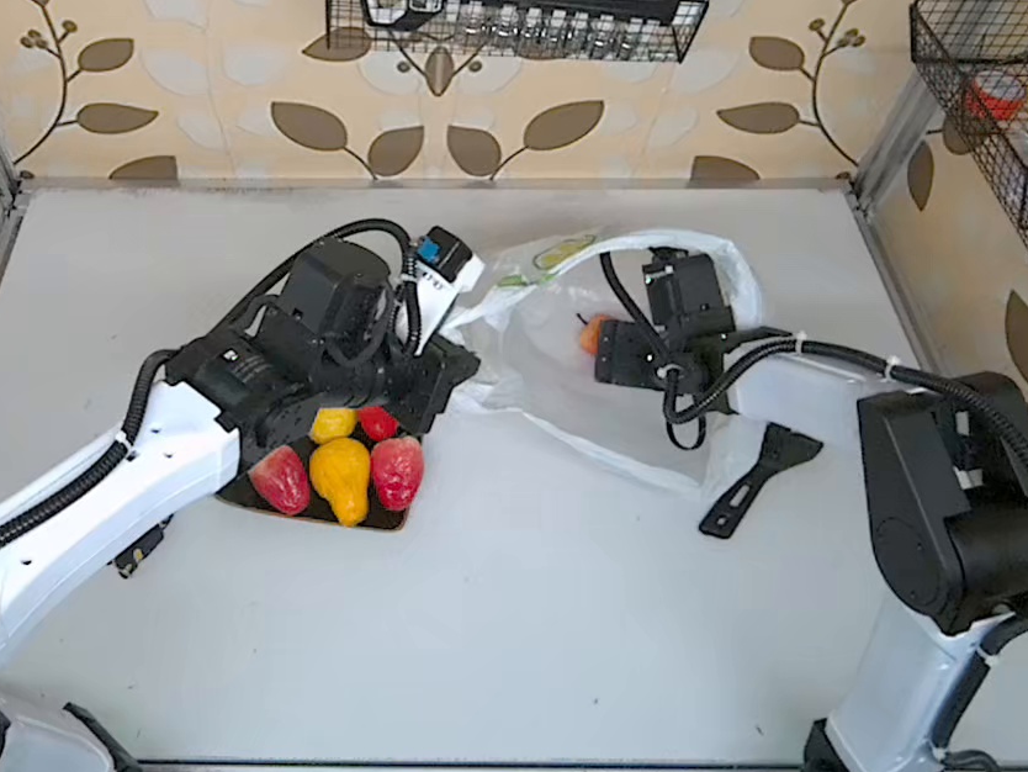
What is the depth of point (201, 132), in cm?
120.6
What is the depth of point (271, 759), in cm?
79.3
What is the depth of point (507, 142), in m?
1.22
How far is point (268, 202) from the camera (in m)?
1.23
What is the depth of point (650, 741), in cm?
80.0
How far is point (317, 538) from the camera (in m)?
0.91
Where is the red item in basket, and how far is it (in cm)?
(995, 95), 89.2 cm
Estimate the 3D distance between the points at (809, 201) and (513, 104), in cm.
42.6
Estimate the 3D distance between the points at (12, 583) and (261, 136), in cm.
83.9
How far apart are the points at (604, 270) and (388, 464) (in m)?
0.29
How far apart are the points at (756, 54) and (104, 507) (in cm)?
95.2
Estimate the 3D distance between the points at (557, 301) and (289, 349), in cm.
56.0
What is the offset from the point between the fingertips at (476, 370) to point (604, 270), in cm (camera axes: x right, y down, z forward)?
12.2, -8.5, 5.5
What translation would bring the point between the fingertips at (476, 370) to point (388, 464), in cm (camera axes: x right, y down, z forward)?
-7.3, 10.9, 14.5
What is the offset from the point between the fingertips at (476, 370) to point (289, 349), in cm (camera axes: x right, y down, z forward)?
-14.2, -3.1, -16.8
